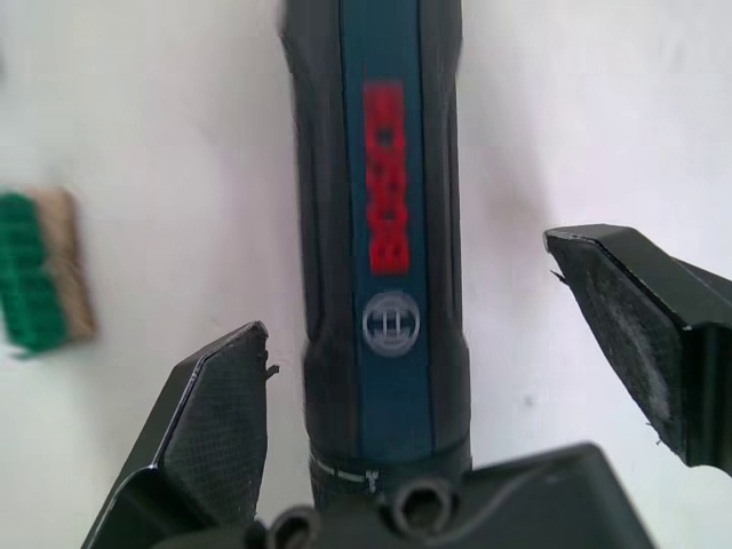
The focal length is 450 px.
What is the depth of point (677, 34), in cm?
10.6
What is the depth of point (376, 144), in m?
0.081
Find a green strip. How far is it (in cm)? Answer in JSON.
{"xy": [40, 287], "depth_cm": 12.3}
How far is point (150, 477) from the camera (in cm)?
6.3
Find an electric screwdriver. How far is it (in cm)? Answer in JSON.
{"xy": [383, 219], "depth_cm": 8.2}
